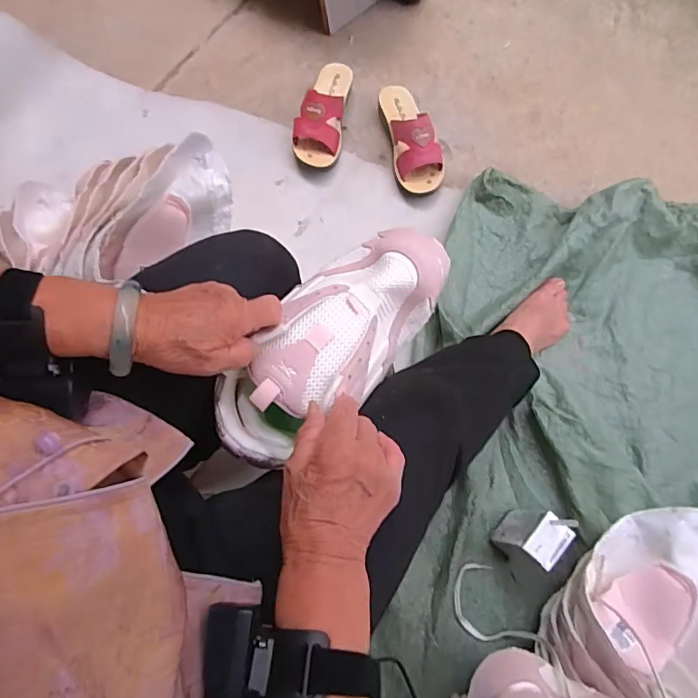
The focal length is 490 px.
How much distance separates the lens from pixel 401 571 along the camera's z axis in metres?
0.409

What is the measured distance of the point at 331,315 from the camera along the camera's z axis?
1.337ft

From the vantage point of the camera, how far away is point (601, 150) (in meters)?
0.904

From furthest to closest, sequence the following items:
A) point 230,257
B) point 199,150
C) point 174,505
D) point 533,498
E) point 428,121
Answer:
1. point 428,121
2. point 533,498
3. point 199,150
4. point 230,257
5. point 174,505

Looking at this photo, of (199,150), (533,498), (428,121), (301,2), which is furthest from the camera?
(301,2)

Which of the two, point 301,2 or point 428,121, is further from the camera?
point 301,2

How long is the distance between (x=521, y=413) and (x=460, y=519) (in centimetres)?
17.9

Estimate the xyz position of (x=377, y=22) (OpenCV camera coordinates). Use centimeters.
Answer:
(5.8, -66.6, 97.9)

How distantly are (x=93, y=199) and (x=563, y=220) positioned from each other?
0.705 m

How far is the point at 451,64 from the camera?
94.8cm

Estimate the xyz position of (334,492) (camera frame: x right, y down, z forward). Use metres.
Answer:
(-0.009, 0.090, 0.312)

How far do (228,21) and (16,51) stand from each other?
1.379ft

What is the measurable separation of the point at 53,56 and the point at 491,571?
3.913 feet

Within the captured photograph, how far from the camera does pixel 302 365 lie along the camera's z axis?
39.4 cm

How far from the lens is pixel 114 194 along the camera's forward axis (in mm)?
496

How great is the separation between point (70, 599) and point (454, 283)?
0.650 meters

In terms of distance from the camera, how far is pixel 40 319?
0.298 metres

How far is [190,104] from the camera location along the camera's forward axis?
3.019 ft

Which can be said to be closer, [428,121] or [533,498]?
[533,498]

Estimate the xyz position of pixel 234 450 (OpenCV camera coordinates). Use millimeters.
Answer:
(-93, 81, 398)

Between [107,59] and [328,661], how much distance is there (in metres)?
1.175

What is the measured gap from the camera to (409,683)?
0.648 m
